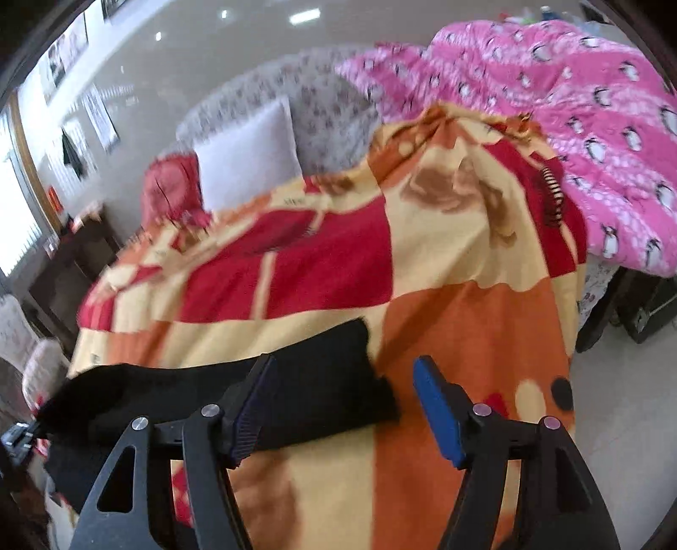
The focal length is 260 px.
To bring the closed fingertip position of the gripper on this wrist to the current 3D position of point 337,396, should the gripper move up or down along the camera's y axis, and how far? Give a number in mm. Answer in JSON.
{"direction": "down", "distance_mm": 34}

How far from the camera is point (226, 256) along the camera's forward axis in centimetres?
29.8

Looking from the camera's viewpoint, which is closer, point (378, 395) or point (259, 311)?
point (378, 395)

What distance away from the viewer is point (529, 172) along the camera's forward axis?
0.268 meters

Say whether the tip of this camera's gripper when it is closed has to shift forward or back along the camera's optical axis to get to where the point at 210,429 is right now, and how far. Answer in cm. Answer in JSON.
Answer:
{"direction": "back", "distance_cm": 6.5}

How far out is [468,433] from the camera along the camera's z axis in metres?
0.065

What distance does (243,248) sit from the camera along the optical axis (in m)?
0.321

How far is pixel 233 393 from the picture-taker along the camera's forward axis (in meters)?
0.085

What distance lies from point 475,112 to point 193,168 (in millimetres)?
874

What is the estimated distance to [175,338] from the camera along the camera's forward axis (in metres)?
0.269

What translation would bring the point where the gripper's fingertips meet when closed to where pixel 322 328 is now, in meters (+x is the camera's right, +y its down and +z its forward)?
(-0.020, -0.003, 0.101)

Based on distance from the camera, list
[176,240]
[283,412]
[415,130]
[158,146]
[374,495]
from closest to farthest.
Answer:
[374,495], [283,412], [415,130], [176,240], [158,146]

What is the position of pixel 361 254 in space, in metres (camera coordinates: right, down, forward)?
(0.016, -0.033, 0.238)

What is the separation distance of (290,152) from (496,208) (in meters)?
0.608

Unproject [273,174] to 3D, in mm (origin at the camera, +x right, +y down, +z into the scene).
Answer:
(-201, -333, 674)

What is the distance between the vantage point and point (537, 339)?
0.176 m

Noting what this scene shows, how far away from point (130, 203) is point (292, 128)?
140.3 cm

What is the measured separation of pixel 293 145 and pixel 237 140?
0.602 feet

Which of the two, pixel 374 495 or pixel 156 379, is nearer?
pixel 374 495

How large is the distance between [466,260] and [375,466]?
17.7 cm

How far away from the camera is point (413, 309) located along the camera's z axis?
0.199m

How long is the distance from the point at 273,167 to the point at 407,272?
61.8 cm

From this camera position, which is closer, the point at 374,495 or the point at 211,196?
the point at 374,495

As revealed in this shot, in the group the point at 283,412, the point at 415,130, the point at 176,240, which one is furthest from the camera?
the point at 176,240

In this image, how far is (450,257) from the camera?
0.679 feet

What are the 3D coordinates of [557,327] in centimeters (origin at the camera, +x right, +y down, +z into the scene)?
(19.6, 3.4, 17.8)

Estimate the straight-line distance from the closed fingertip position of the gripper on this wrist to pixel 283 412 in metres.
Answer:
0.074
